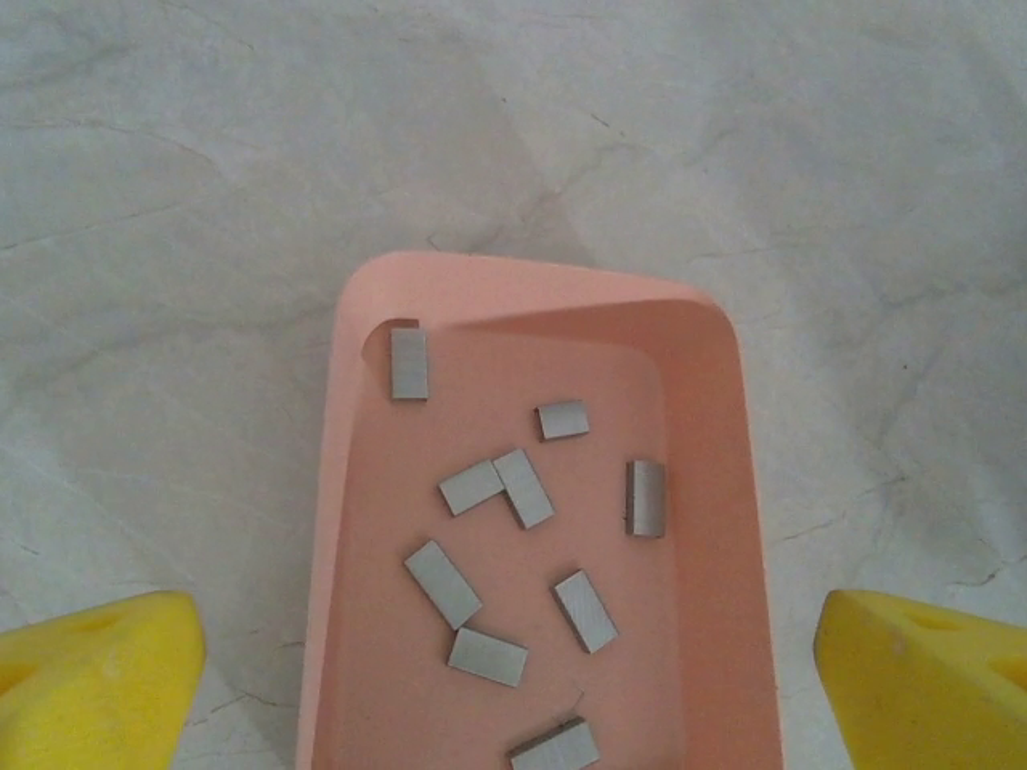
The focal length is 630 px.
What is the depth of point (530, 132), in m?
0.267
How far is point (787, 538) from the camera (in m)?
0.243
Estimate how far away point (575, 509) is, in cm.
22.6
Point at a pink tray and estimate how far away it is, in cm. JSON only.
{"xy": [525, 336], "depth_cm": 23.8}
